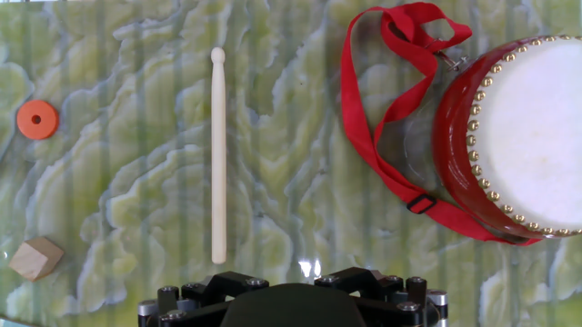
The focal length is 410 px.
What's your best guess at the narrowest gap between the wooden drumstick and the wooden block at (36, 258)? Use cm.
About 15.5 cm.
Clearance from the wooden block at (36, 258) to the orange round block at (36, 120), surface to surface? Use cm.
About 10.3 cm.
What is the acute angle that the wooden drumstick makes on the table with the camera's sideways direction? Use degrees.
About 90 degrees.
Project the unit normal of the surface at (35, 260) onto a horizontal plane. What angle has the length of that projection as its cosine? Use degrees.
About 86 degrees.
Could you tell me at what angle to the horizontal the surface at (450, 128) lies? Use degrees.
About 83 degrees.
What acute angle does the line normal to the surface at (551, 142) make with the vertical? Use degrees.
About 1 degree.
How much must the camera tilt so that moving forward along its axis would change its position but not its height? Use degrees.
About 89 degrees.
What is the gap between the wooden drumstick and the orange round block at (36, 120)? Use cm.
About 16.2 cm.
